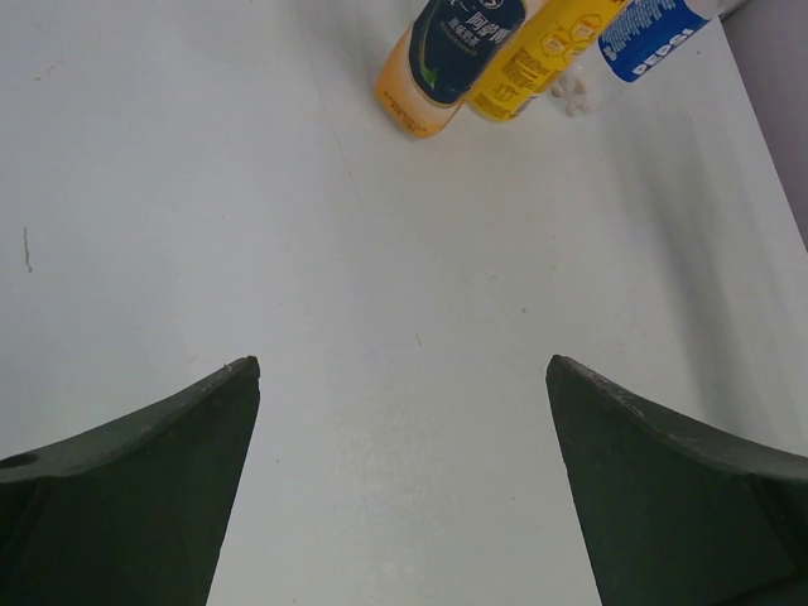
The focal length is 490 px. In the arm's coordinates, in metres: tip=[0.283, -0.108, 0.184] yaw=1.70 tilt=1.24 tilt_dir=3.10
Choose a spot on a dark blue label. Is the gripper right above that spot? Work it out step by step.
Dark blue label: at (458, 34)
Where the gripper would land: (280, 418)
Error right in the image ~ 0.073 m
Error up in the image ~ 0.234 m
Image right, in the arm's axes = (cos(yaw), sin(yaw)) = (cos(1.70), sin(1.70)) = (-0.129, 0.992)
Image up, in the arm's axes = (-sin(yaw), cos(yaw)) = (-0.992, -0.129)
Move = error right * image right + error up * image up = 0.073 * (-0.129, 0.992) + 0.234 * (-0.992, -0.129) = (-0.242, 0.042) m
New position = tip + move = (0.283, -0.108) + (-0.242, 0.042) = (0.041, -0.066) m
Distance to move = sqrt((-0.242)**2 + 0.042**2) = 0.246 m
Lined up (within 0.02 m)? 0.246 >= 0.02, so no
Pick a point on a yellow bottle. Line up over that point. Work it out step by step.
Yellow bottle: at (568, 25)
Where the gripper would land: (280, 418)
Error right in the image ~ 0.162 m
Error up in the image ~ 0.274 m
Image right, in the arm's axes = (cos(yaw), sin(yaw)) = (cos(1.70), sin(1.70)) = (-0.129, 0.992)
Image up, in the arm's axes = (-sin(yaw), cos(yaw)) = (-0.992, -0.129)
Move = error right * image right + error up * image up = 0.162 * (-0.129, 0.992) + 0.274 * (-0.992, -0.129) = (-0.293, 0.125) m
New position = tip + move = (0.283, -0.108) + (-0.293, 0.125) = (-0.010, 0.017) m
Distance to move = sqrt((-0.293)**2 + 0.125**2) = 0.319 m
Lined up already (within 0.02 m)? 0.319 >= 0.02, so no
